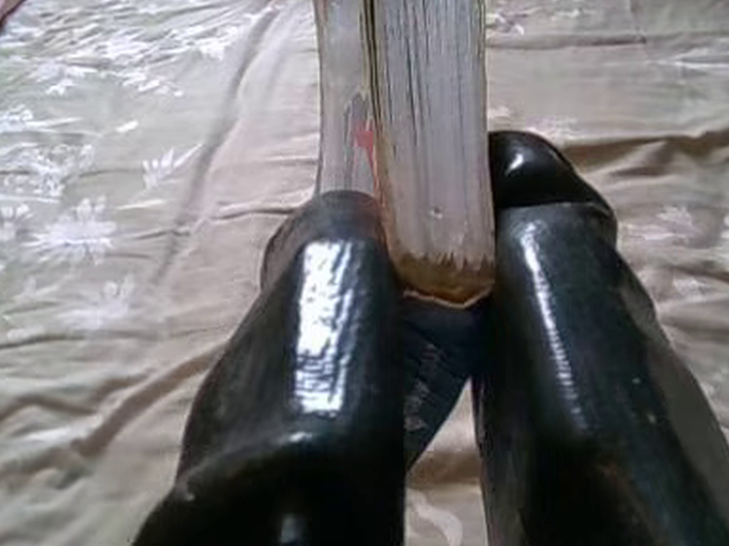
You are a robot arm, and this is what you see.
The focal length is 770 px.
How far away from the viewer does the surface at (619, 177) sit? 24.6 in.
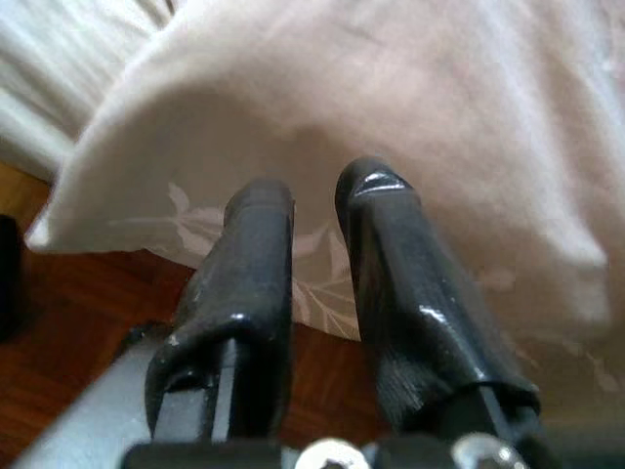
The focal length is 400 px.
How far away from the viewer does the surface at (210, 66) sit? 6.0 in.
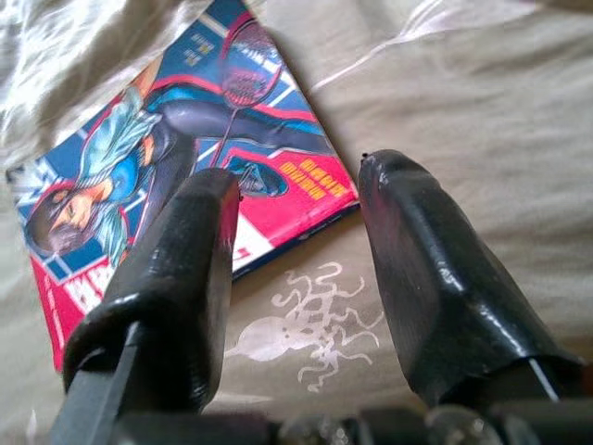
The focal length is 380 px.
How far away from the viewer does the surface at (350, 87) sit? 7.5 in.
